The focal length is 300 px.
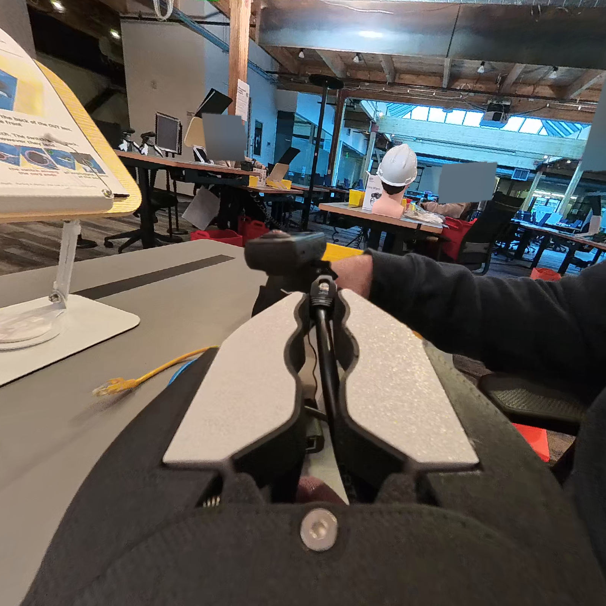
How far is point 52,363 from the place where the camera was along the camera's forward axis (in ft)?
1.173

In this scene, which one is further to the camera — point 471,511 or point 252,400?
point 252,400

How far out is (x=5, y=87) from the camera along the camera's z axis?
0.390 meters

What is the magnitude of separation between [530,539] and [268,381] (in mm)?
61

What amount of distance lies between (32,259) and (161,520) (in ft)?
10.541

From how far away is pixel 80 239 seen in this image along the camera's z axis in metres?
3.007

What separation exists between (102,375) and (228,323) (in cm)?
18.9

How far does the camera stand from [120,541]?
51 millimetres

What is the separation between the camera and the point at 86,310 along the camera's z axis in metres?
0.475

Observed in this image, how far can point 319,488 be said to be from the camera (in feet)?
0.806

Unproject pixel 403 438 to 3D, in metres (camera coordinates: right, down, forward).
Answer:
(0.022, 0.030, 0.064)

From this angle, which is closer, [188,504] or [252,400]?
[188,504]

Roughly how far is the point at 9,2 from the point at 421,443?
851.7 centimetres

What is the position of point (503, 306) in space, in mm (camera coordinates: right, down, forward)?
(238, 6, 344)

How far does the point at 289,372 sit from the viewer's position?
84 mm

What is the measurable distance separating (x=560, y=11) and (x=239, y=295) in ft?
14.959

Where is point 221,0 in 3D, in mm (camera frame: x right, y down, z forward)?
(-1132, -4259, 4651)

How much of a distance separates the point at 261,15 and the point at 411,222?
428.5cm

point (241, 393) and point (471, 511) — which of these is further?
point (241, 393)

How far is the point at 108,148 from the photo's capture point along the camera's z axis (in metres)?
0.468

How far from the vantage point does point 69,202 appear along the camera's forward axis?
0.366 metres
